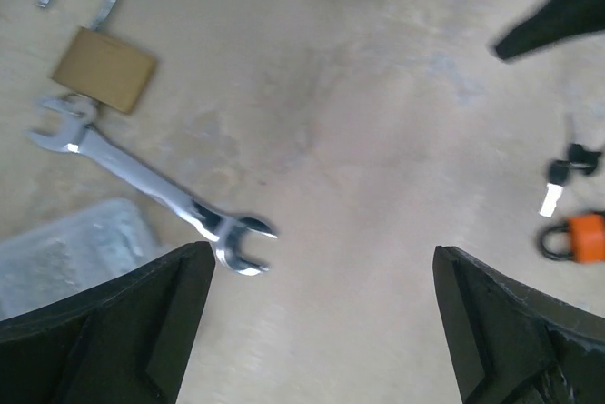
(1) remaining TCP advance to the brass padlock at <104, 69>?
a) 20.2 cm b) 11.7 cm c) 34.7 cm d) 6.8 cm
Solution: a
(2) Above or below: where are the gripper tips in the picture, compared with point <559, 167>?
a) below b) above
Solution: a
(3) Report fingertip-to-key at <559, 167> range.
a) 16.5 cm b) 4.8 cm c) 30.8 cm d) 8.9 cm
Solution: c
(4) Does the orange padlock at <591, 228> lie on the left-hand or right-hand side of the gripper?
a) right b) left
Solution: a
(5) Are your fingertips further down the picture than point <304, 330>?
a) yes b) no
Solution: b
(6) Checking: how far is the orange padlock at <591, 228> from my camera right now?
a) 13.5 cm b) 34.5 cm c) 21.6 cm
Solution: b
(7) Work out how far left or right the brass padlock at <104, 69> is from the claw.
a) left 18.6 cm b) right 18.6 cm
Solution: a
